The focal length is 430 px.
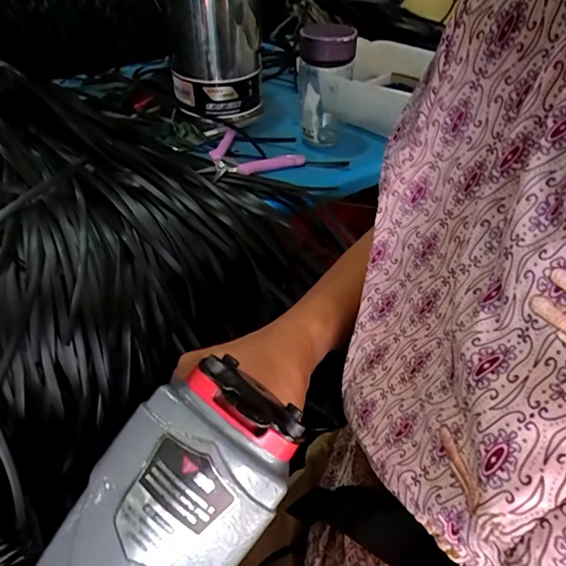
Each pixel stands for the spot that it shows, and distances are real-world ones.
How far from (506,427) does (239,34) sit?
0.683 meters

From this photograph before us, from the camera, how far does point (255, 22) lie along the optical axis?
67.3 cm

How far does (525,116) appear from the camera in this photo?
0.193 metres

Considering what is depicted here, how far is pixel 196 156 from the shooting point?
2.174ft

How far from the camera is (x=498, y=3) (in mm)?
208

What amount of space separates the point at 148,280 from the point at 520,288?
40.3 cm

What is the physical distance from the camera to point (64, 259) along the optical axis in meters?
0.454

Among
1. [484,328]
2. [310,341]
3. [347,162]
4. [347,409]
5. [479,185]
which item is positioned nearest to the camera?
[484,328]

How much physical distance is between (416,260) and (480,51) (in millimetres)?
112

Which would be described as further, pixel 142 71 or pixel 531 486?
pixel 142 71

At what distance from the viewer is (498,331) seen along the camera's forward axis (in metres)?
0.174

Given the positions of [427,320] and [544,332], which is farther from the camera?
[427,320]

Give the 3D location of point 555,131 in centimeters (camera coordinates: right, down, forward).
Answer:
(11.0, -6.1, 17.5)

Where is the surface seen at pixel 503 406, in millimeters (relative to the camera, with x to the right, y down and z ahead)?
(79, 44, 154)

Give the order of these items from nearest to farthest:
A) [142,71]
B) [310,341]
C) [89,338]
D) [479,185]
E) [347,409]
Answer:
[479,185] → [347,409] → [310,341] → [89,338] → [142,71]

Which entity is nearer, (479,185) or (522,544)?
(522,544)

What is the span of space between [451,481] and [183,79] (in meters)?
0.683

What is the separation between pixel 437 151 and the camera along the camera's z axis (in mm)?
243

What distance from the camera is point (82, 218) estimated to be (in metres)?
0.498

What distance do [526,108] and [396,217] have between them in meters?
0.089

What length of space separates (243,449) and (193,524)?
2.8 centimetres

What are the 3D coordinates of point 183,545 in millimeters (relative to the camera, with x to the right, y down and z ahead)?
(-32, 86, 141)

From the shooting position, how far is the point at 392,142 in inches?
10.56
